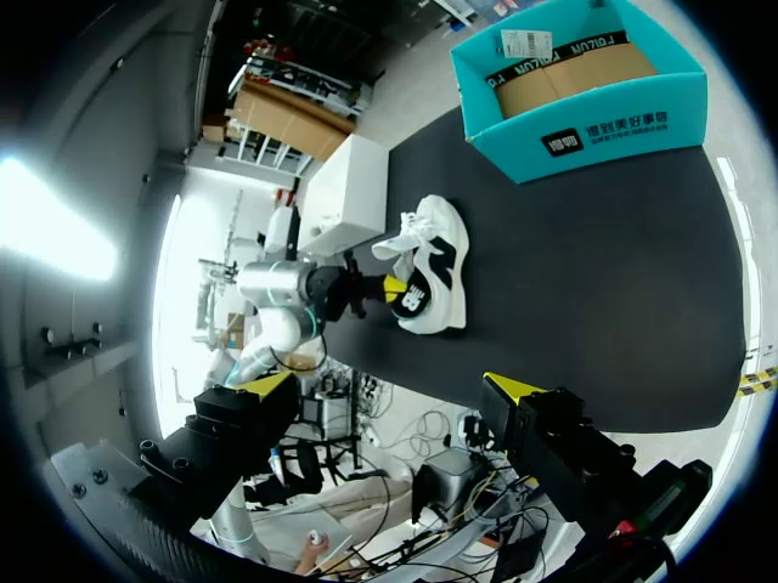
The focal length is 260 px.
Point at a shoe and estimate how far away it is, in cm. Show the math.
Location: (430, 243)
Opposite edges: (410, 213), (449, 325)
Apparent size = sqrt((449 - 410)^2 + (325 - 213)^2) = 119 px
Real size: about 23.6 cm
Distance from the camera = focal length * real size / apparent size = 260 * 23.6 / 119 = 51.6 cm
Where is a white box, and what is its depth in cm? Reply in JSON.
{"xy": [344, 203], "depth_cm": 64.5}
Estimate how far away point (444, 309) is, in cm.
45.2
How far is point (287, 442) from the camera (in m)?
2.20
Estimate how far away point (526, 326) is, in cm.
37.1
